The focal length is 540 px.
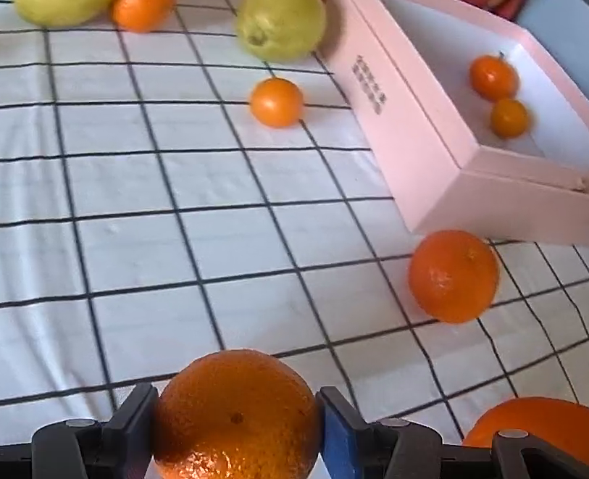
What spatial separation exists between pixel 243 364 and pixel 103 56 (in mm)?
236

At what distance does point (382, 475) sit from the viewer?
101mm

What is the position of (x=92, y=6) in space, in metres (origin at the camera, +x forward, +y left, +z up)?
(0.284, 0.115, 0.140)

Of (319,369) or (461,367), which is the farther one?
(461,367)

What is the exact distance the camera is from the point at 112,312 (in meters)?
0.199

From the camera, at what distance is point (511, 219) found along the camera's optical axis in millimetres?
310

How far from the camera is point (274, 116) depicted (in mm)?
293

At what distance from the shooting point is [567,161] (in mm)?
403

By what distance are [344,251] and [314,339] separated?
5.6cm

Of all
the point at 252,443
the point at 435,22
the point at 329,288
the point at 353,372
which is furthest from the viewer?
the point at 435,22

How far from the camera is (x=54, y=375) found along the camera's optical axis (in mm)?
174

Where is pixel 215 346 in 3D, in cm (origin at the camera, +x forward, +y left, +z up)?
(20.7, 3.0, -4.2)

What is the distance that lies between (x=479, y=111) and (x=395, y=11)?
107 millimetres

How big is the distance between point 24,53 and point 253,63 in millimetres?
146

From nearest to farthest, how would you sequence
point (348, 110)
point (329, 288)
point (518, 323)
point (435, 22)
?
point (329, 288), point (518, 323), point (348, 110), point (435, 22)

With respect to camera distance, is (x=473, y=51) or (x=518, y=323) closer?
(x=518, y=323)

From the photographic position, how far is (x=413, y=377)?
0.771ft

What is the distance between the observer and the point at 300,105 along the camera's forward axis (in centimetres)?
29.9

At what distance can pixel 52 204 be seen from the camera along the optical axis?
218 millimetres

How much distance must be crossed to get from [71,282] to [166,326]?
4.2cm

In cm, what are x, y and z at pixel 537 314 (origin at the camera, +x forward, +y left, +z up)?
(29.7, -14.5, -4.2)

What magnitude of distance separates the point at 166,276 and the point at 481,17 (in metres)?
0.353

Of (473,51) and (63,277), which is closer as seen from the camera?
(63,277)
